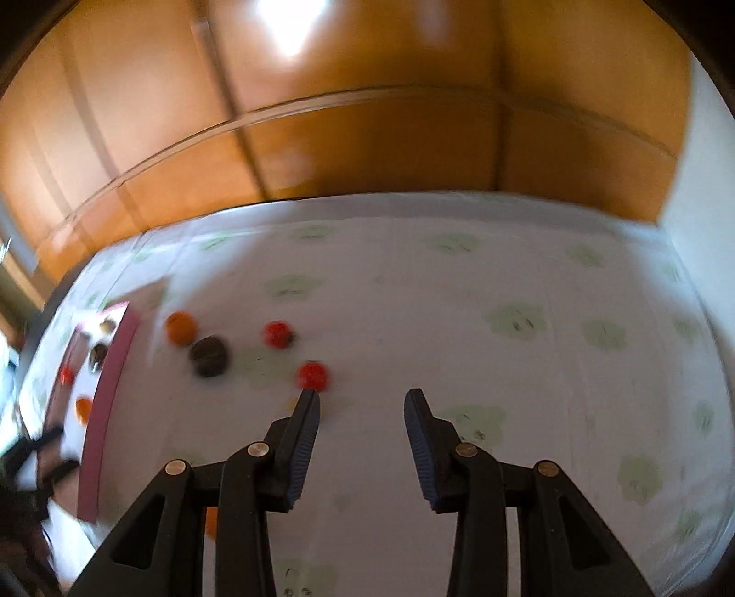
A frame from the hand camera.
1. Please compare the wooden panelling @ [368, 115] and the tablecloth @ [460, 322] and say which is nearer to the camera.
The tablecloth is closest.
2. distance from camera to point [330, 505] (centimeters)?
About 16.7 cm.
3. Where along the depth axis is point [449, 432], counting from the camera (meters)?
It's roughly 0.086 m from the lens.
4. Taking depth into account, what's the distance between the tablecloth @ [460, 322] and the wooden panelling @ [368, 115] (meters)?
Around 0.297 m, point to point.
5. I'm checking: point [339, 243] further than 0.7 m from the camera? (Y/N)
N
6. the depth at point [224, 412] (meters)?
Its depth is about 0.221 m.
